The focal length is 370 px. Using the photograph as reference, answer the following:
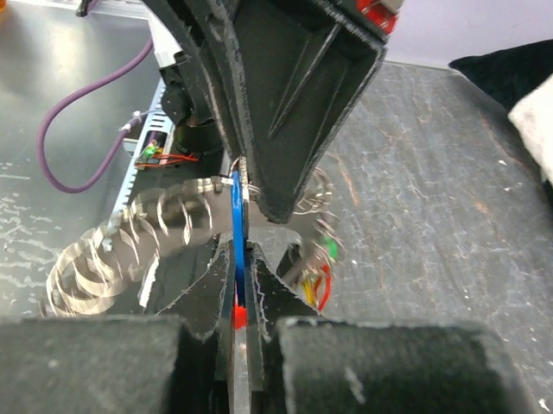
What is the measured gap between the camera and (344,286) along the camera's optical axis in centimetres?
42.8

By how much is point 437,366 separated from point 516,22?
31.49 inches

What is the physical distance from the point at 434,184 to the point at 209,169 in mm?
302

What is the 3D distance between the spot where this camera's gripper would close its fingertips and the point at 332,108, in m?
0.069

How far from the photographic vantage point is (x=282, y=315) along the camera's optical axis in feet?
0.258

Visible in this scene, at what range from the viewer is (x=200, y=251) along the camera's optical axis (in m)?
0.424

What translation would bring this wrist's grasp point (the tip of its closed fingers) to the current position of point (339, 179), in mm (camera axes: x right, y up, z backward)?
(96, 53, -356)

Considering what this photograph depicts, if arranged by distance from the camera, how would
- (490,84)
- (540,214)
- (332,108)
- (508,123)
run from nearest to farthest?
(332,108) < (540,214) < (490,84) < (508,123)

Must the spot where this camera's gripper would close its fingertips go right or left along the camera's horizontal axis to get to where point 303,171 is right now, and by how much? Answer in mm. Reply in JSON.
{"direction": "right", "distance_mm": 25}

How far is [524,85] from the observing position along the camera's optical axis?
0.524 m

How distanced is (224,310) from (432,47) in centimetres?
75.4

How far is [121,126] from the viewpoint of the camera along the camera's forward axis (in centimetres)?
50.0

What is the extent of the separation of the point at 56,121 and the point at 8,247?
7.52 inches

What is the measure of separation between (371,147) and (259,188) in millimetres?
422

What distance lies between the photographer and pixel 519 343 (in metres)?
0.424

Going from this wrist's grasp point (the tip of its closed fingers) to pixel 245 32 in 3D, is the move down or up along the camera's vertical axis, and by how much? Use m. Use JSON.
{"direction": "up", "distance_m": 0.081}

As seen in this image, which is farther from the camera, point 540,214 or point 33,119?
point 540,214

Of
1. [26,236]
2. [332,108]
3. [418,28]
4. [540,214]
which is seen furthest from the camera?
[418,28]

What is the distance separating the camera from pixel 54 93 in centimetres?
51.0

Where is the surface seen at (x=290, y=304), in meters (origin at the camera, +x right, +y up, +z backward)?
(0.003, -0.022, -0.086)

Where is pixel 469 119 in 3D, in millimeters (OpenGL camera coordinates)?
(294, 134, -596)

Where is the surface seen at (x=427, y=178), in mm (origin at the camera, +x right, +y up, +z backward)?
(203, 38, -525)

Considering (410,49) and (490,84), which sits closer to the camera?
(490,84)

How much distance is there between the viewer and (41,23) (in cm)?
58.2

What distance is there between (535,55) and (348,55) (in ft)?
1.658

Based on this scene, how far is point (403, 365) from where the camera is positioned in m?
0.032

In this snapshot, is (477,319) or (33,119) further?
(33,119)
